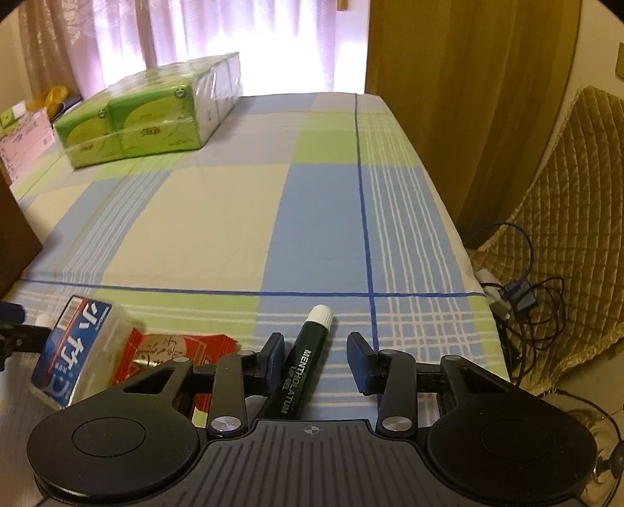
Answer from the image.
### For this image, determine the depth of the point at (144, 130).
Depth: 31.0 centimetres.

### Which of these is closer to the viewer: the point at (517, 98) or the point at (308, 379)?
The point at (308, 379) is the nearer one.

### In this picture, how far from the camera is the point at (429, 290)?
The depth is 19.6 centimetres.

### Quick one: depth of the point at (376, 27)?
The camera is 37.8 centimetres from the point at (376, 27).

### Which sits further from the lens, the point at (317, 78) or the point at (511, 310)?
the point at (317, 78)

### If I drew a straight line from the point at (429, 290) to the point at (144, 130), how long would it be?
37.8 centimetres or so.

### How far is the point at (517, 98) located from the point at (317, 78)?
approx 103.4 centimetres

